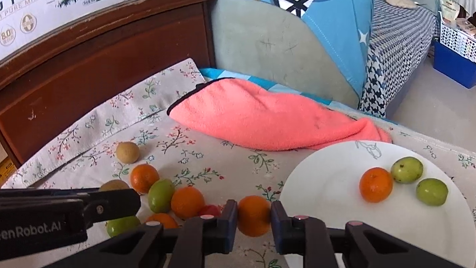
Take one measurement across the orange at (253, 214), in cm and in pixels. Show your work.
Actual size ≈ 2.4 cm
Edge pixels: (253, 195), (253, 236)
Apparent size = 236 − 195 = 41 px
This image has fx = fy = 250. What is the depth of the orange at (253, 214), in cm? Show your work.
Depth = focal length × actual size ÷ apparent size = 250 × 2.4 ÷ 41 = 14.6 cm
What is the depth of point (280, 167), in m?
0.267
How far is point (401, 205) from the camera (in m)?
0.208
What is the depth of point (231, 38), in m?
0.465
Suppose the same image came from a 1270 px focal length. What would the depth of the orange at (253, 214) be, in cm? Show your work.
Depth = focal length × actual size ÷ apparent size = 1270 × 2.4 ÷ 41 = 74.3 cm
